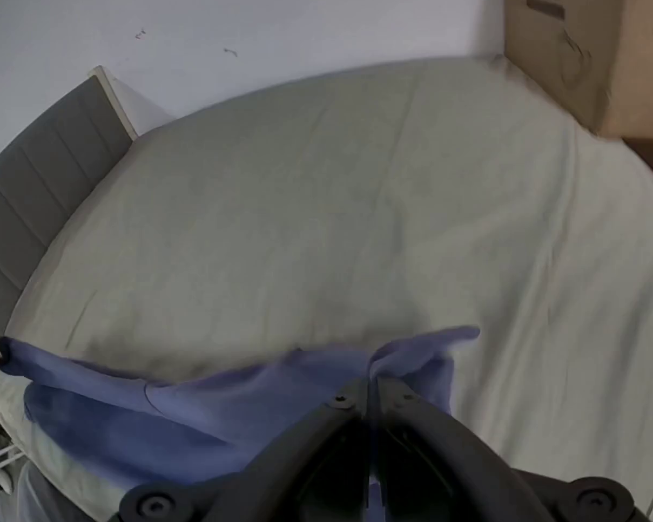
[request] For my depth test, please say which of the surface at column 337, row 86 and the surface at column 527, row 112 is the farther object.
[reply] surface at column 337, row 86
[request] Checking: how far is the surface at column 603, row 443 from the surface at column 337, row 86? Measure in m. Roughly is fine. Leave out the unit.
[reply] 0.93
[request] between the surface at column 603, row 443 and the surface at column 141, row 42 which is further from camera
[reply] surface at column 141, row 42
